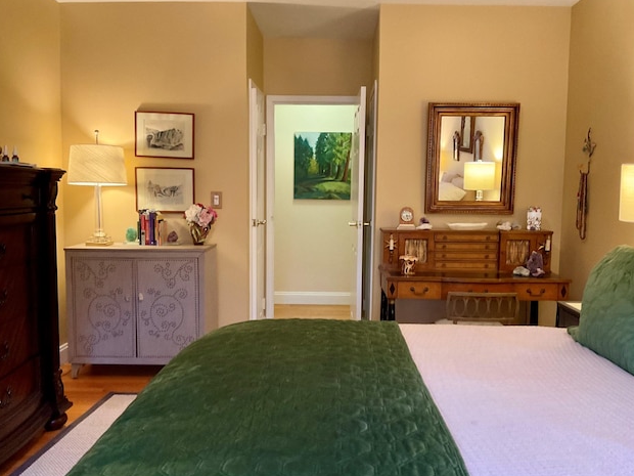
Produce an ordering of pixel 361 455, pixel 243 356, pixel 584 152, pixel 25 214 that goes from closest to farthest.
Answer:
pixel 361 455 → pixel 243 356 → pixel 25 214 → pixel 584 152

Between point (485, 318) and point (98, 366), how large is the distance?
2.72 meters

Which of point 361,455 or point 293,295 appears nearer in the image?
point 361,455

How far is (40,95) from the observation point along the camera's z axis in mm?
3188

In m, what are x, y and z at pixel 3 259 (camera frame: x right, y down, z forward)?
(-1.40, 0.10, 2.10)

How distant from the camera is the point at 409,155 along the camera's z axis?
3501 mm

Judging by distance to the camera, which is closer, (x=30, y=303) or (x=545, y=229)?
(x=30, y=303)

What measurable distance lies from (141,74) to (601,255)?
3365 millimetres

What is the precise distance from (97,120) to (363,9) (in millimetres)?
2137

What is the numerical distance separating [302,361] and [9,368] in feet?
5.18

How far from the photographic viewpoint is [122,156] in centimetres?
328

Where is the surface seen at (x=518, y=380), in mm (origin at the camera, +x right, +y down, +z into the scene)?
(582, 409, 1356)

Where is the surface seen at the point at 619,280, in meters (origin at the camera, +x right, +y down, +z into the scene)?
(1.00, 0.14, 1.56)

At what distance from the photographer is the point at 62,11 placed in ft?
11.0

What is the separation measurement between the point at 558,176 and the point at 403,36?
1543 mm

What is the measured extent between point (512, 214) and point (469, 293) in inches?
43.5

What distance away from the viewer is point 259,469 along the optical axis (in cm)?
86

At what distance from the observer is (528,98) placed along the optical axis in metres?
3.44

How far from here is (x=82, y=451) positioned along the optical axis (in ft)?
7.55

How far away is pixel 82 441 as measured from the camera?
2.40m

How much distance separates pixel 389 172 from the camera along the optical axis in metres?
3.52

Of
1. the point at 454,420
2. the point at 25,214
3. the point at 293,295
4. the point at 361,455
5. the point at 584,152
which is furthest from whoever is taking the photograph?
the point at 293,295

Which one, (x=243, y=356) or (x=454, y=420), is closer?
(x=454, y=420)
